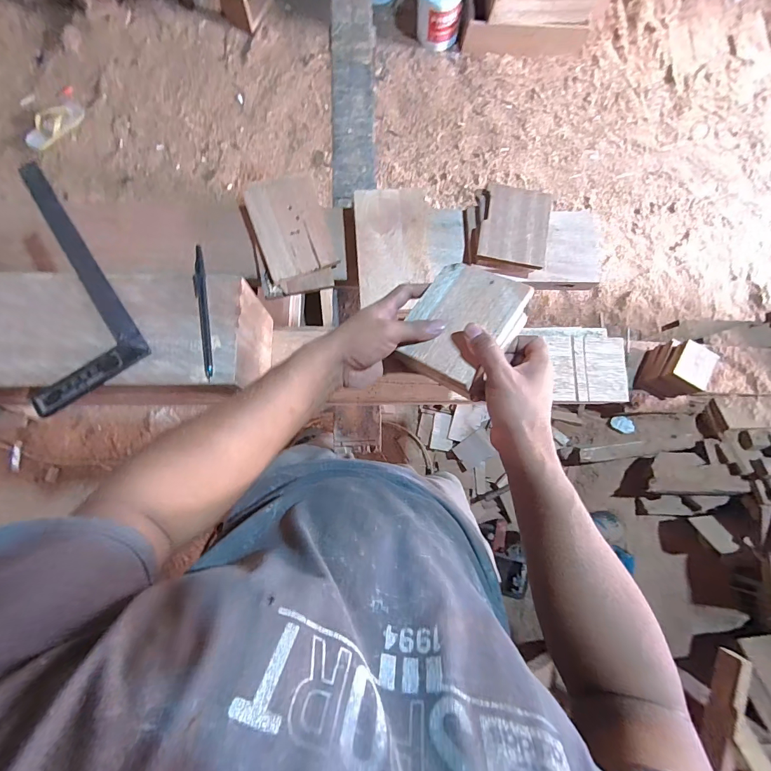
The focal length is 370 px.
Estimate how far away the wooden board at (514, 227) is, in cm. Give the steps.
Opposite edges: (518, 188), (508, 264)
True span parallel to the image plane ≈ 12.6 cm
Span in the image = √((518 - 508)² + (264 - 188)²) = 77 px
Distance = focal length × true span / span in the image = 370 × 12.6 / 77 = 60.5 cm
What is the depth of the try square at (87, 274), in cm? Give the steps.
Opposite edges: (19, 170), (136, 363)
True span parallel to the image plane ≈ 25.3 cm
Span in the image = √((136 - 19)² + (363 - 170)²) = 226 px
Distance = focal length × true span / span in the image = 370 × 25.3 / 226 = 41.4 cm
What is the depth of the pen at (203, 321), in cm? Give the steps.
Opposite edges: (197, 245), (208, 381)
True span parallel to the image plane ≈ 15.4 cm
Span in the image = √((208 - 197)² + (381 - 245)²) = 136 px
Distance = focal length × true span / span in the image = 370 × 15.4 / 136 = 41.9 cm
